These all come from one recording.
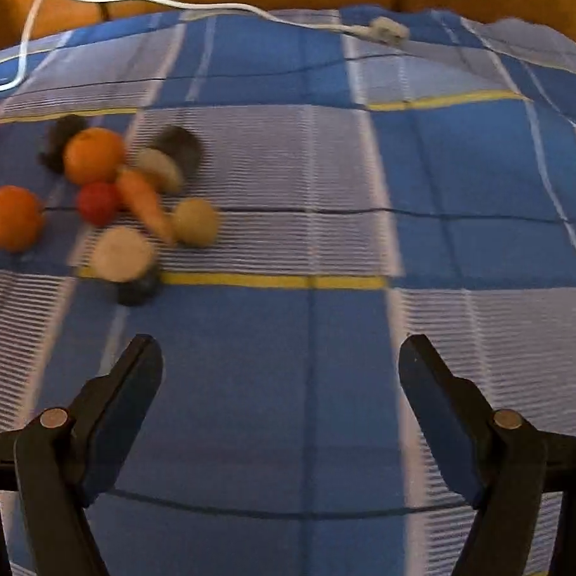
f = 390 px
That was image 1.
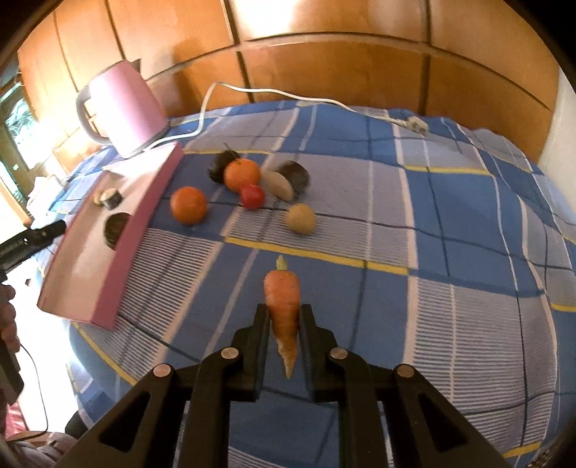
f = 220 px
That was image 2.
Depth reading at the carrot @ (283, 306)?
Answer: 111 mm.
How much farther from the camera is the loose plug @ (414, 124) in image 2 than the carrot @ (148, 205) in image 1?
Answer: 55 mm.
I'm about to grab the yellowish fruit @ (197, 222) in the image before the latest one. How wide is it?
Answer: 27 mm.
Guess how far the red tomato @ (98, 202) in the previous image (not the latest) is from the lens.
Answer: 204 mm.
